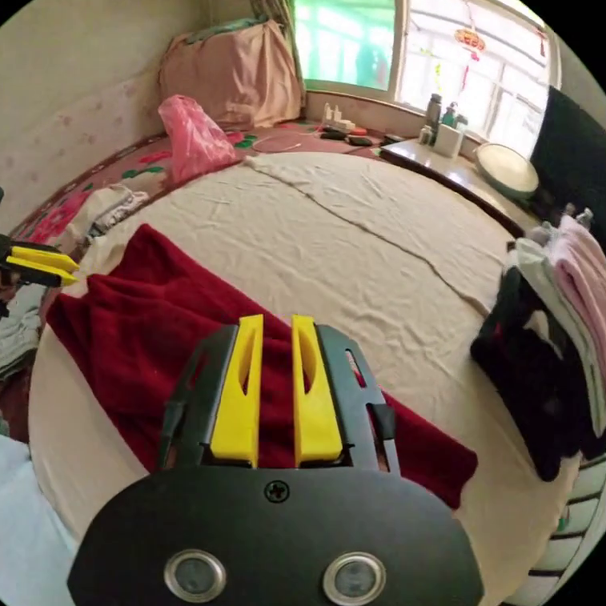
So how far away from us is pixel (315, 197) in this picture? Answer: 21.8in
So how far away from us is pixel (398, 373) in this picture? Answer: 12.0in
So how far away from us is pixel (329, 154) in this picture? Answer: 30.0in
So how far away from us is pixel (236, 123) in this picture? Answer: 50.9in
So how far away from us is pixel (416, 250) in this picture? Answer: 18.3in
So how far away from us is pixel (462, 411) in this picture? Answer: 10.8in
